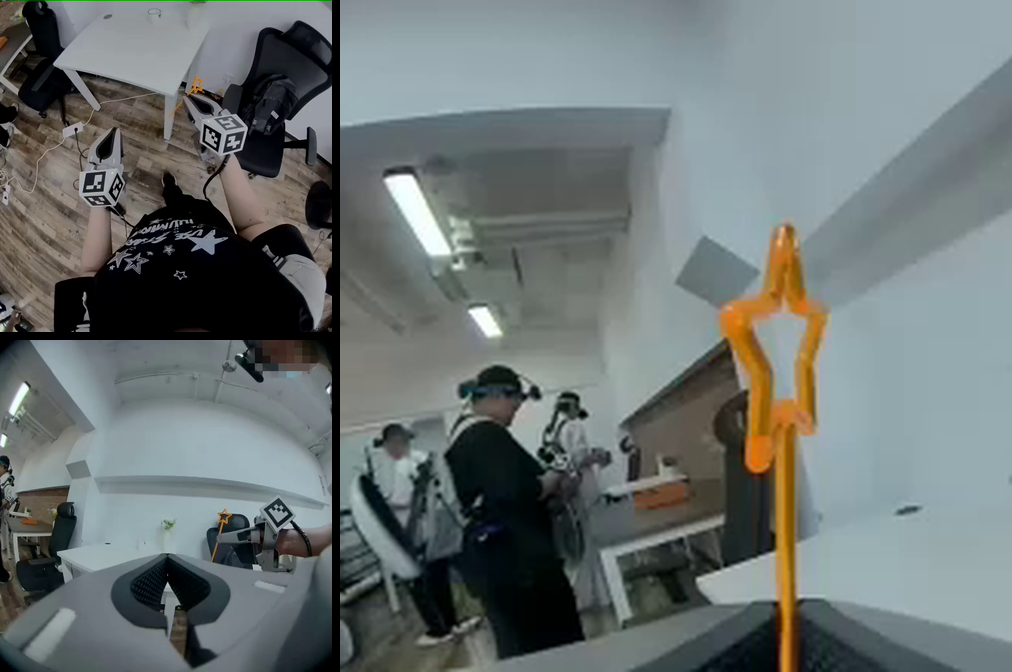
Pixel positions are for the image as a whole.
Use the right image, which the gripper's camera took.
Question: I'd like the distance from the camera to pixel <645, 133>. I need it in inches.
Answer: Approximately 62.6 in.

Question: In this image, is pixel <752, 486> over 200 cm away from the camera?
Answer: No.

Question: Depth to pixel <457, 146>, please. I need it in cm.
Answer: Approximately 152.9 cm.

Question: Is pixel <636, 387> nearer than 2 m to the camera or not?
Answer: No.

